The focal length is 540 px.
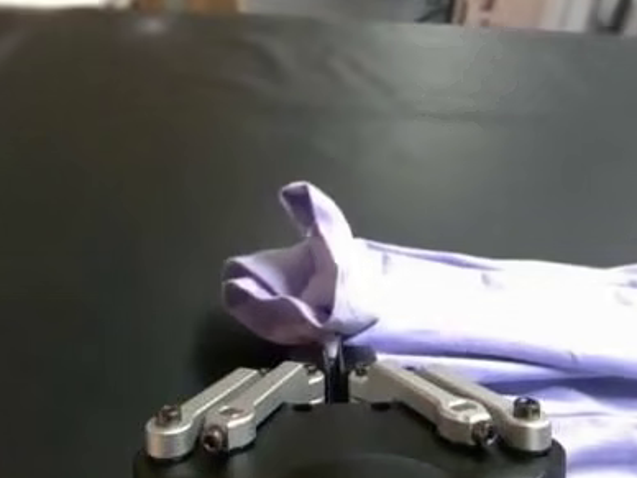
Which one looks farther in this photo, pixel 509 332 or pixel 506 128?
pixel 506 128

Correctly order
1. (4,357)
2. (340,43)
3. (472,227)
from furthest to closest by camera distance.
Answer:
(340,43)
(472,227)
(4,357)

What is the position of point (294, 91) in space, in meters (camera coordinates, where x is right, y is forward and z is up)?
(-0.020, 0.459, 0.126)

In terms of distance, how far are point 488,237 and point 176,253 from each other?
185 millimetres

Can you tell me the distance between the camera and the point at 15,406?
231 millimetres

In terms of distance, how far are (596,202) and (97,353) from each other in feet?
1.041

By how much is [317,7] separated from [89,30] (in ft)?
8.494

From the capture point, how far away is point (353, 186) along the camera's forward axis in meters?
0.362

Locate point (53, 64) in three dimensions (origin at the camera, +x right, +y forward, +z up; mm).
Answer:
(-239, 479, 157)

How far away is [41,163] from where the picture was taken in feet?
1.203

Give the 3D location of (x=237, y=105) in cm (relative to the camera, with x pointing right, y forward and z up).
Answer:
(-6.6, 43.6, 10.8)

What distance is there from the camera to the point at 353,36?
549mm

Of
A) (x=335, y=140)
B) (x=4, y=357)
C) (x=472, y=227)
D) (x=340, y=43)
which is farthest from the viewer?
(x=340, y=43)

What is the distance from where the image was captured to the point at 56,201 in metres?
0.337

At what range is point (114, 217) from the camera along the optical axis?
12.90 inches

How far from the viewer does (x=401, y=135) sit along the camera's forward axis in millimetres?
412

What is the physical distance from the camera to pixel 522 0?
1326 mm

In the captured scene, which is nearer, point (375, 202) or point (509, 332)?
point (509, 332)

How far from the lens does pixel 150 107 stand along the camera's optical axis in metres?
0.429

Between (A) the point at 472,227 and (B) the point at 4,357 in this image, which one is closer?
(B) the point at 4,357

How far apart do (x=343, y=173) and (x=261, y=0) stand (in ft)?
9.562

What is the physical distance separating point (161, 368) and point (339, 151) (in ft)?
0.684

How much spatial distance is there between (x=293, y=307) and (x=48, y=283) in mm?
137
